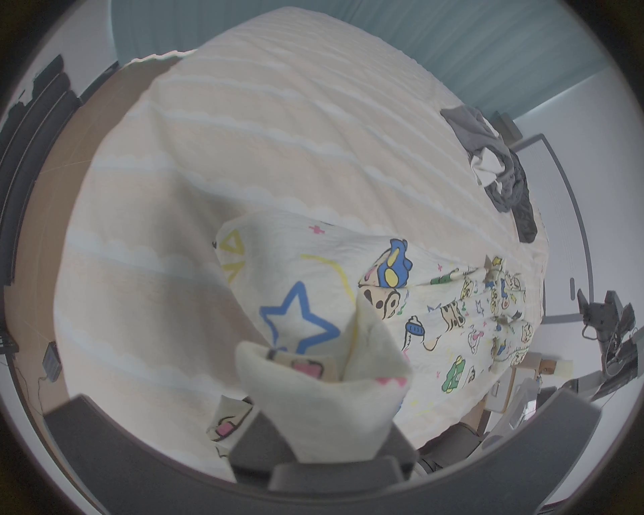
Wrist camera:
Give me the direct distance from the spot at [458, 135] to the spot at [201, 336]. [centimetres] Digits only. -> 67.1
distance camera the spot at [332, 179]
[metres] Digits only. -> 0.159
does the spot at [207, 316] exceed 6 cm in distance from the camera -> Yes.
